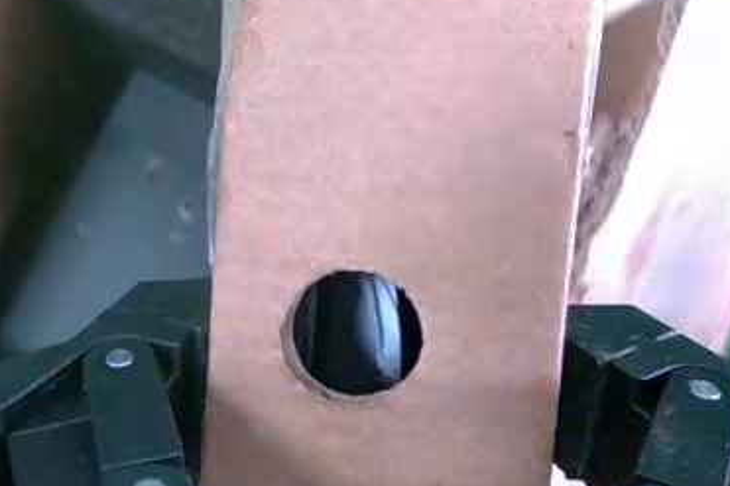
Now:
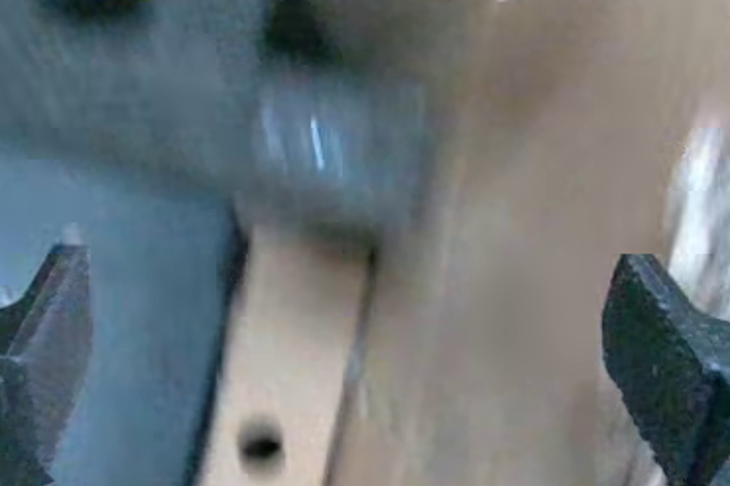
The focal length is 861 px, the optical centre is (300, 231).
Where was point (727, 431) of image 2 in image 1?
on the gripper
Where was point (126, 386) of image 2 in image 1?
hidden
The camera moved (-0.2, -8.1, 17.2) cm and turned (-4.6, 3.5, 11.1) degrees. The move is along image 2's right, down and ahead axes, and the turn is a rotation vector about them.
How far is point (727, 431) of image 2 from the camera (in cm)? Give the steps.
In image 1: it moves with the camera, so can't triangulate
Depth ~ 11.4 cm
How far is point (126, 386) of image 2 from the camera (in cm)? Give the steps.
In image 1: hidden, so can't triangulate
Depth ~ 35.4 cm
